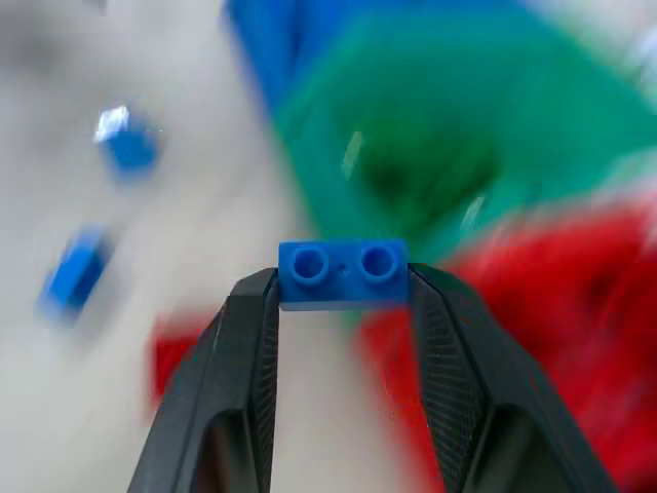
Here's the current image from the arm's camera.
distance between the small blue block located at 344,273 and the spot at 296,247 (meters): 0.014
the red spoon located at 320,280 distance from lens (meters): Red spoon not found
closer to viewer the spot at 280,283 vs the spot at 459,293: spot at 459,293
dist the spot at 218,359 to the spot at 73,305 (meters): 0.144
